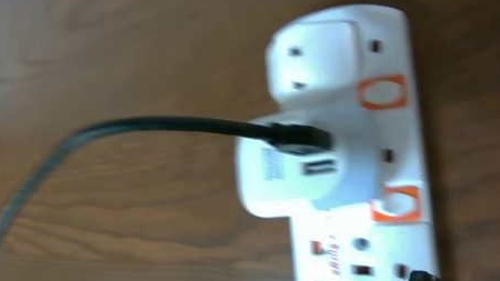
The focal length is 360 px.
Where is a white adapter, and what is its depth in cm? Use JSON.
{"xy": [348, 191], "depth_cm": 15.1}
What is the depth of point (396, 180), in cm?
16.9
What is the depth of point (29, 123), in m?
0.424
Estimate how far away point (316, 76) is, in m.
0.187
